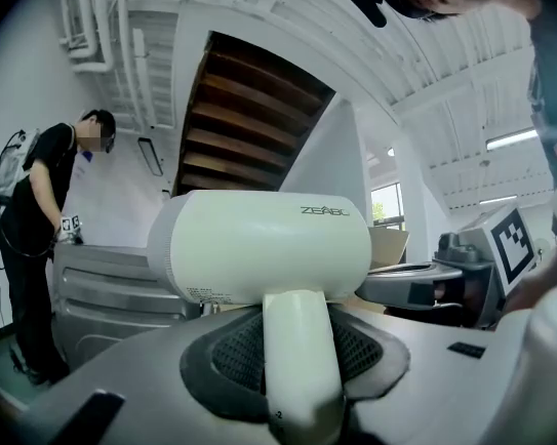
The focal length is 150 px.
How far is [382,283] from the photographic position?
121 mm

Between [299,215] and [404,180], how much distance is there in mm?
1965

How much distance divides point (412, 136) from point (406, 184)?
0.942m

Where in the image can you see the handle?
[299, 370]

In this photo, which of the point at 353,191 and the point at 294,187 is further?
the point at 294,187

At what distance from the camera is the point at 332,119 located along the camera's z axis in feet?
4.694

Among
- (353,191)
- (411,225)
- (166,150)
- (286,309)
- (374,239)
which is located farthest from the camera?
(166,150)

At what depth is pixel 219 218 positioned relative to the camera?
7.8 centimetres

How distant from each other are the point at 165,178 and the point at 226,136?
294.9cm

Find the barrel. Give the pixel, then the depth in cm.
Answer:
[263, 245], 7.5 cm

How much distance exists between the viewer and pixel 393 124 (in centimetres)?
129.3

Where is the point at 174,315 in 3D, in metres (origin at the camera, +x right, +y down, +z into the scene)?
(-0.307, 0.265, 0.369)

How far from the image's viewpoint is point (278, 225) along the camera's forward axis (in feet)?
0.260

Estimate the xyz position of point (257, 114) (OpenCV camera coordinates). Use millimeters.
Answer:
(-221, -1080, 1379)

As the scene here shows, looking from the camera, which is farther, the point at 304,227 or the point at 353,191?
the point at 353,191

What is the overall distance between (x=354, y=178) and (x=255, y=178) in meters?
1.164

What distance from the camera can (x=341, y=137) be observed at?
1.299 m

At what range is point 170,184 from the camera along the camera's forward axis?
3793 mm

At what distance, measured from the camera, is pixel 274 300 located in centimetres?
7.5
